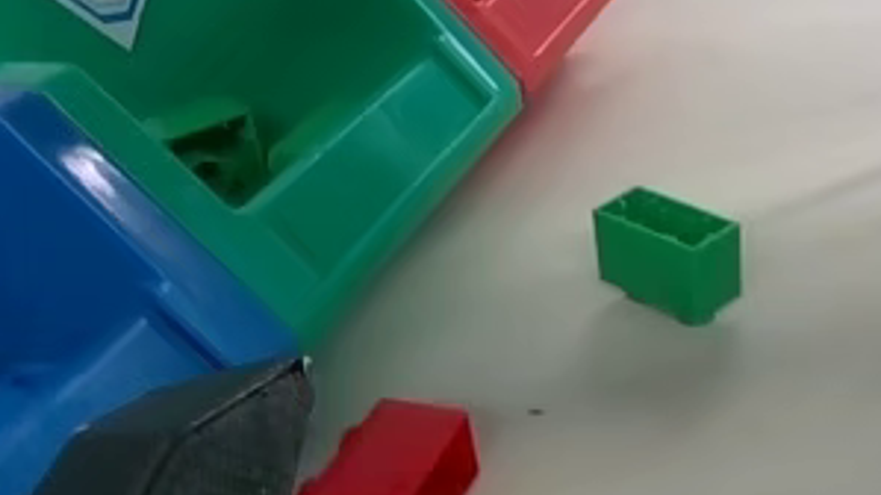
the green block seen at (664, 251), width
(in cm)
Roughly 2.6 cm
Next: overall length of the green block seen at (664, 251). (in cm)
Roughly 3.8 cm
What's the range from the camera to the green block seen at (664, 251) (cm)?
Roughly 26.5 cm
